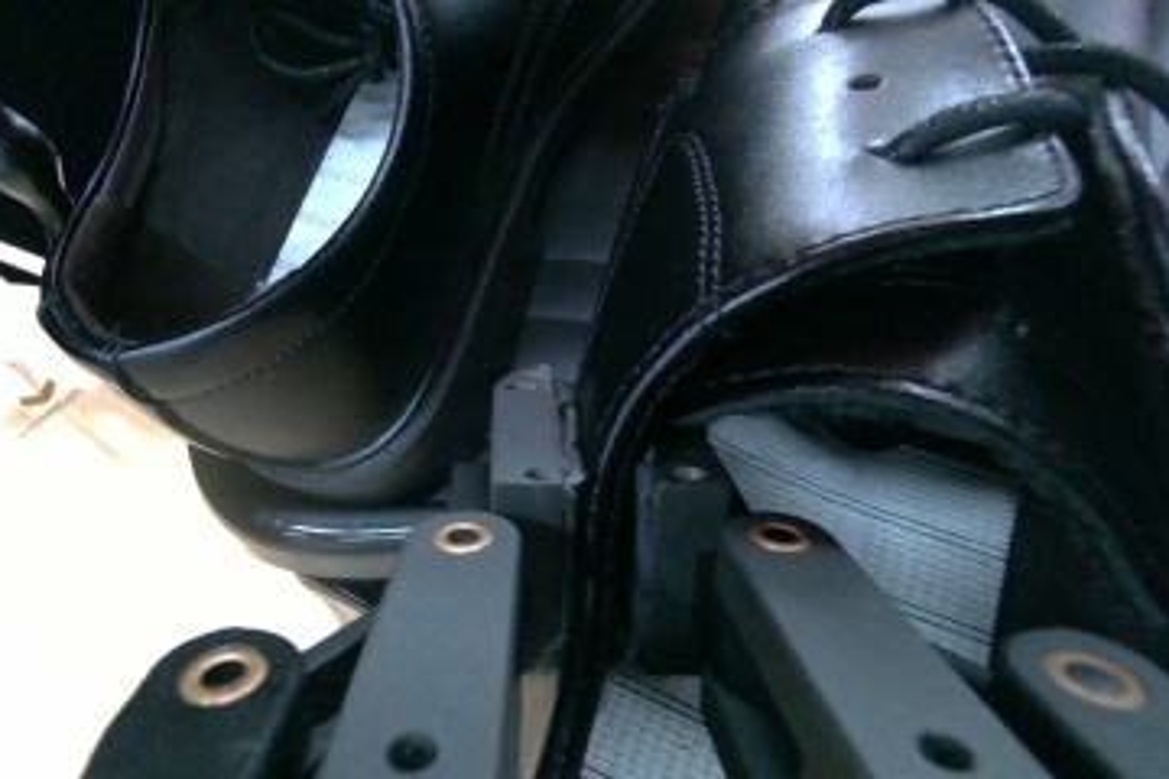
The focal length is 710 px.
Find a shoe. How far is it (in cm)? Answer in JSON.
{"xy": [319, 371], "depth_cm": 14.4}
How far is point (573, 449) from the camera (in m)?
0.089
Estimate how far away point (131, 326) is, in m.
0.143
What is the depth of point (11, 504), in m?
0.353
